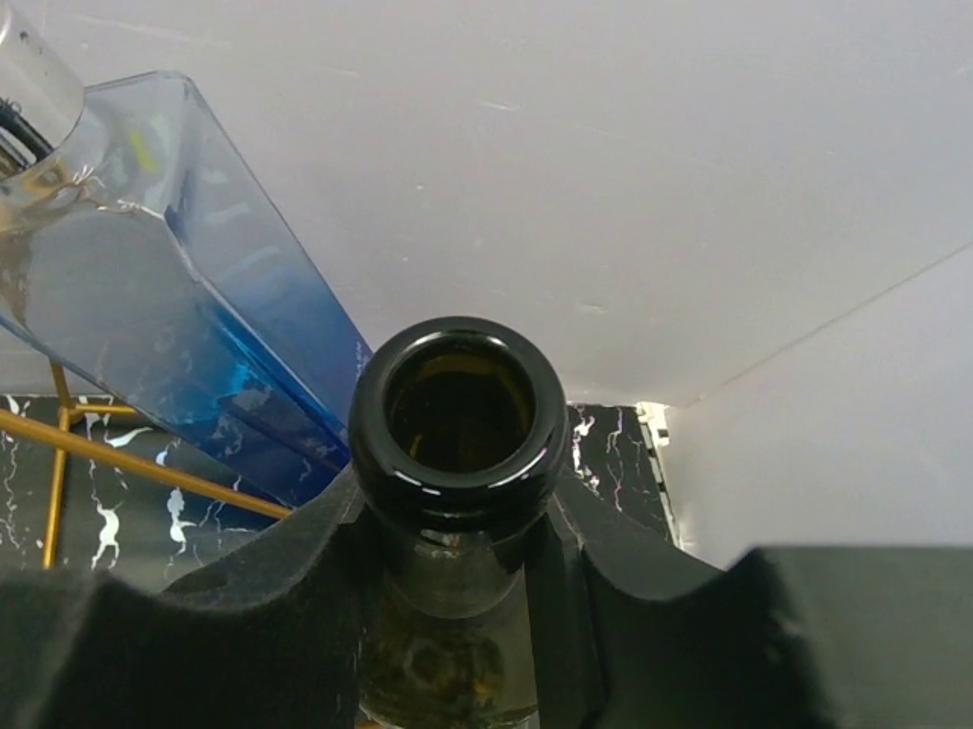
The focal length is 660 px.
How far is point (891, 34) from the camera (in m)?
0.24
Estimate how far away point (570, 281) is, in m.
0.38
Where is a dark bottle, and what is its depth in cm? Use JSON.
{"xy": [458, 418], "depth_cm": 11.8}
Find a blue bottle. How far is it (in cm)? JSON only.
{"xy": [122, 249], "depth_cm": 15.7}
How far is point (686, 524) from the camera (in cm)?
54.5
